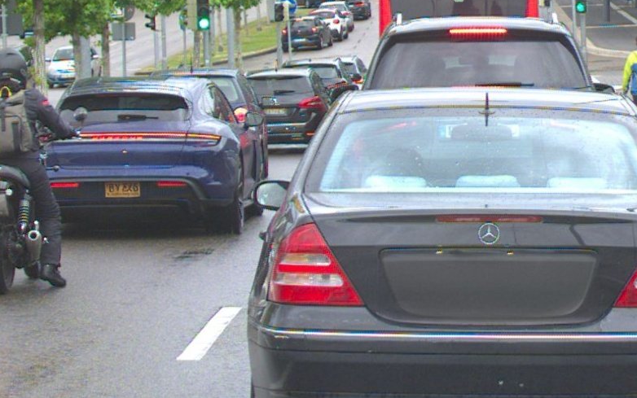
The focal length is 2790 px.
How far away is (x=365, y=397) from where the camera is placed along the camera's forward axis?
30.1ft

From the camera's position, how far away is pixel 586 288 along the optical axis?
29.7 ft

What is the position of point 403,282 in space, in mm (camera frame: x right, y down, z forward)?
(281, 274, 9215)

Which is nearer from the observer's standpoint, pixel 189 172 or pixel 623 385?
pixel 623 385

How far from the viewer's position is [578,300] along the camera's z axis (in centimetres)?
915

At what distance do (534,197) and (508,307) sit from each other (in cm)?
76

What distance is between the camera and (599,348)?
359 inches

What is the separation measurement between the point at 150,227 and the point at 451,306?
14622mm

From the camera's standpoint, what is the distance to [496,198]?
9933 millimetres

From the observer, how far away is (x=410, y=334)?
9197 millimetres

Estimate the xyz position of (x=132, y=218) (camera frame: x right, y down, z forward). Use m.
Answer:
(-1.58, 0.16, 23.89)

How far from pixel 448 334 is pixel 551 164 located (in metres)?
0.67

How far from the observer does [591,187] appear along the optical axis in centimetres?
975

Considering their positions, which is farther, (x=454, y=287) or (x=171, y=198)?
(x=171, y=198)

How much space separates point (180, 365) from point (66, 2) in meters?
35.5

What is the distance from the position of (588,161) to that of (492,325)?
1340 mm

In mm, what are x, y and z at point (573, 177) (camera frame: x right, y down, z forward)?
(887, -72, 9696)

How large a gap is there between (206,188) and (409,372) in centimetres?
1452

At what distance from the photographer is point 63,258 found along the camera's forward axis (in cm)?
1873

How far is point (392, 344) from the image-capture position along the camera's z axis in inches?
363

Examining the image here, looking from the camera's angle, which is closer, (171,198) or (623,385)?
(623,385)
